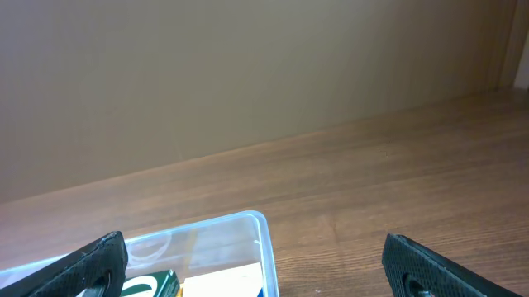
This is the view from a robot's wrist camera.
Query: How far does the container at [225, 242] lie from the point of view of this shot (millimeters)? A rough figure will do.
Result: 269 mm
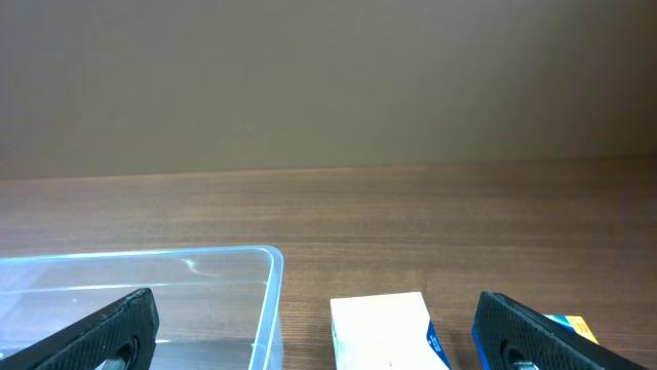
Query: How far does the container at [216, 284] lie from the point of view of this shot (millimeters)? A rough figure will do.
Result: 280 mm
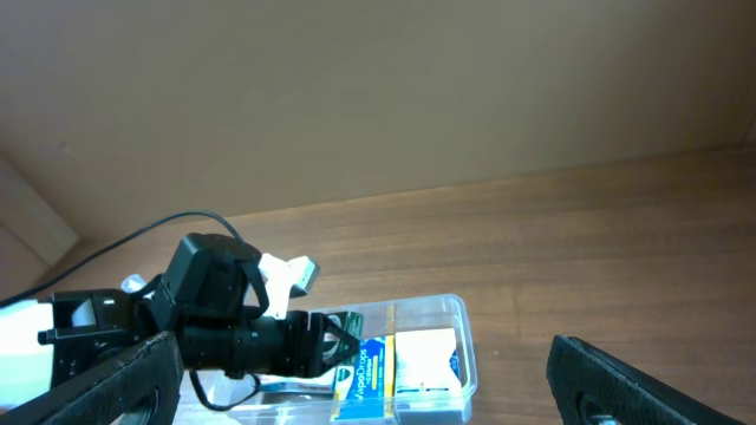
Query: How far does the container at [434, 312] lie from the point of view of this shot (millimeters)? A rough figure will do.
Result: 509 mm
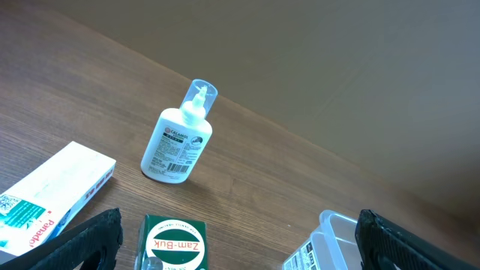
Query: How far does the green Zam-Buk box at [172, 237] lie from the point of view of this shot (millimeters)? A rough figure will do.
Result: 235 mm
